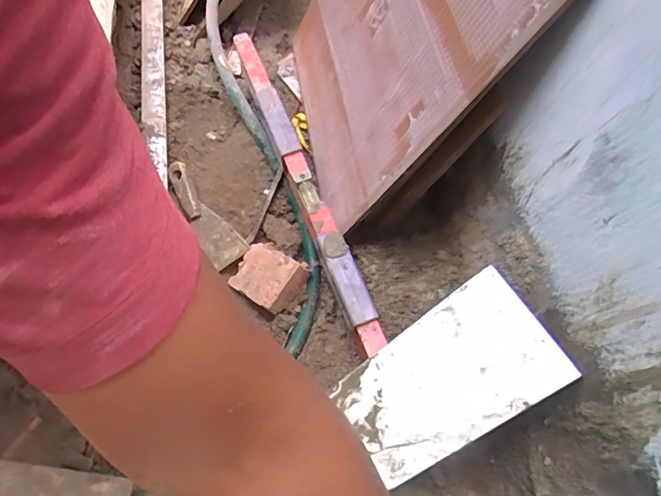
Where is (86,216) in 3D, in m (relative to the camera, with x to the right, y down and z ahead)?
(-0.074, -0.010, 0.135)

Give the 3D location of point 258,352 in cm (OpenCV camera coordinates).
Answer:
(-3.2, 4.6, 20.1)

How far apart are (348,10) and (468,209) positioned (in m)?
0.307

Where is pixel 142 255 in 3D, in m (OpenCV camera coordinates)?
(-0.063, 0.002, 0.151)

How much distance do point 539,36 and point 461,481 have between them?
1.342ft

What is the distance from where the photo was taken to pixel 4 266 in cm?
12.6

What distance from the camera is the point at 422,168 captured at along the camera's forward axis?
1.677 ft

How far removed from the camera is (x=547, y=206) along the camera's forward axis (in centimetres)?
38.9

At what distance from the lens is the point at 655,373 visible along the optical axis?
30.0cm

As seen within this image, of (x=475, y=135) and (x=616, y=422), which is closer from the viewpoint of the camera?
(x=616, y=422)

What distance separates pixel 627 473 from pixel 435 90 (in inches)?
12.96

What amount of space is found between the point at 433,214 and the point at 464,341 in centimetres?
21.2

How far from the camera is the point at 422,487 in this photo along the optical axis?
469 mm

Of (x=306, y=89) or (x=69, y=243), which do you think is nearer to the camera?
(x=69, y=243)

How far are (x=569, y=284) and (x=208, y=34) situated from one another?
610 mm

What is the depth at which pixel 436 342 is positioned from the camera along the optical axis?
43.3 centimetres

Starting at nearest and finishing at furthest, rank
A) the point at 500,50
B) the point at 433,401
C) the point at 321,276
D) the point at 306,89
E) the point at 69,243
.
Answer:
the point at 69,243 < the point at 500,50 < the point at 433,401 < the point at 321,276 < the point at 306,89

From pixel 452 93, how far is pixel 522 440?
1.027 feet

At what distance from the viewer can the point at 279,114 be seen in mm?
609

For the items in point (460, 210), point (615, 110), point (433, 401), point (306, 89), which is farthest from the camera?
point (306, 89)

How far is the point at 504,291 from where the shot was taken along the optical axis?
0.404 m

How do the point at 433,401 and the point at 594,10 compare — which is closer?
the point at 594,10

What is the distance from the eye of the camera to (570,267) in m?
0.367
